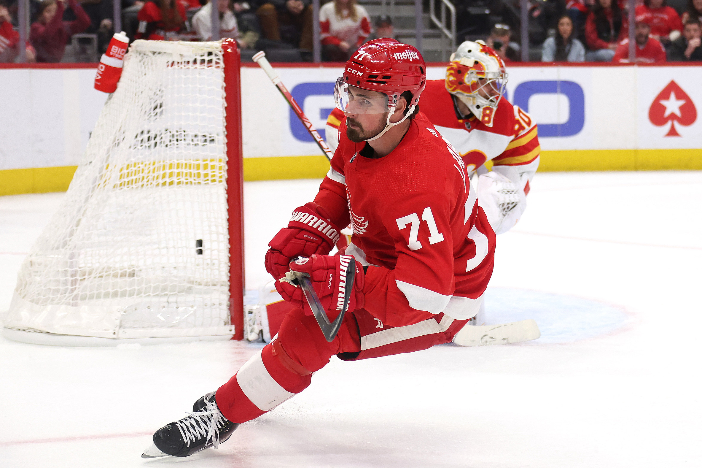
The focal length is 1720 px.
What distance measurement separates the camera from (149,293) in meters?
6.43

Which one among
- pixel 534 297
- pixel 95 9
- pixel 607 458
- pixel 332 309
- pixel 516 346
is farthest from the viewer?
pixel 95 9

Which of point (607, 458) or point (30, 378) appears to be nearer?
point (607, 458)

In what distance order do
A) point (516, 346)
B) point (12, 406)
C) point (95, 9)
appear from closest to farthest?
point (12, 406)
point (516, 346)
point (95, 9)

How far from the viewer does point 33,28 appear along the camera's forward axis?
14.9 metres

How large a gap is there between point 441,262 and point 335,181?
83 centimetres

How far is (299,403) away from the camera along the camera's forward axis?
492 centimetres

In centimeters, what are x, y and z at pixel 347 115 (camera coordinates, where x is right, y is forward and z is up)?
(-1, 369, 25)

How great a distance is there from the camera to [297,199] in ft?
45.9

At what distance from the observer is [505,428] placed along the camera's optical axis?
4.54 meters

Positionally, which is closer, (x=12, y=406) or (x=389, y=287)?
(x=389, y=287)

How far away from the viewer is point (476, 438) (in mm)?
4402

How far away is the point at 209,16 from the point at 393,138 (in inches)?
529

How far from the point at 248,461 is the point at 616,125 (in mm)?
14620

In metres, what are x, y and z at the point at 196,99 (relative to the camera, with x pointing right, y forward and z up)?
(-0.68, 7.58, 0.59)

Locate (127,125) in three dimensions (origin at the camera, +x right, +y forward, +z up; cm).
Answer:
(-86, 655, 41)

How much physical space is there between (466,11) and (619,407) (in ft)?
46.5

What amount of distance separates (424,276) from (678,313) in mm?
3758

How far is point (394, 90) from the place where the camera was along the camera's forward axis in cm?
360

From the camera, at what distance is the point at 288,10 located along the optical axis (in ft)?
57.7

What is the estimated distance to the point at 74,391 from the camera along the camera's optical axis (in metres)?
5.10

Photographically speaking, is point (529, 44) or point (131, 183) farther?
point (529, 44)

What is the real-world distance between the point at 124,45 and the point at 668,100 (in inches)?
480
